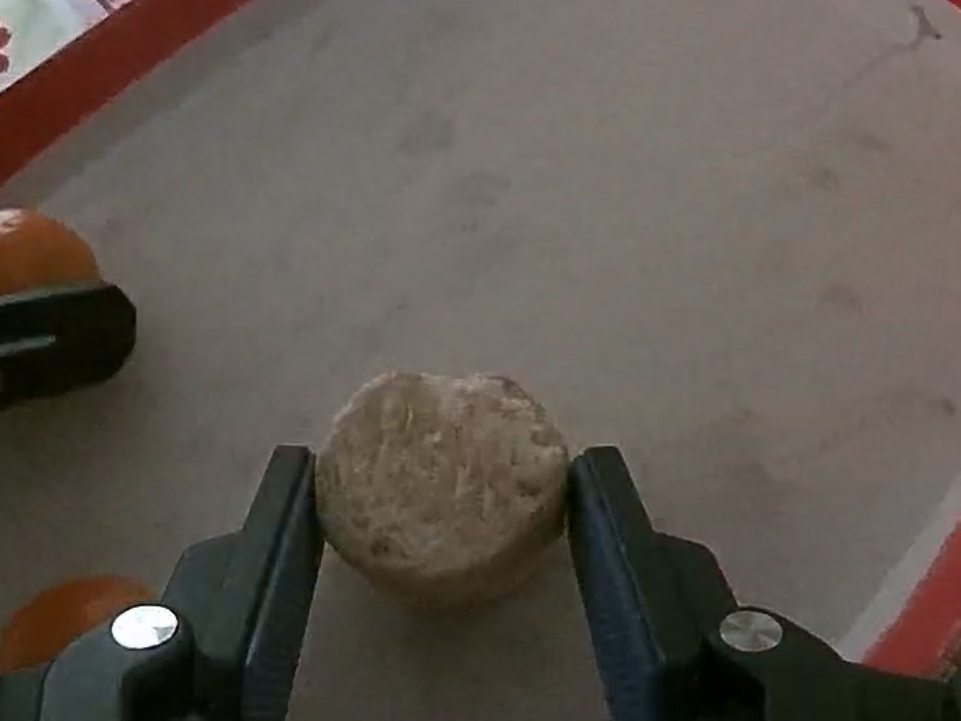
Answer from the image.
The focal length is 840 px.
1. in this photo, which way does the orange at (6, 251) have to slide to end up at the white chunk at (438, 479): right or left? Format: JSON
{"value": "right"}
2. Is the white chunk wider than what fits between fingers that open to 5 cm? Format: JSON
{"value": false}
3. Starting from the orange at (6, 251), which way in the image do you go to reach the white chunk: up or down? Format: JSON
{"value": "down"}
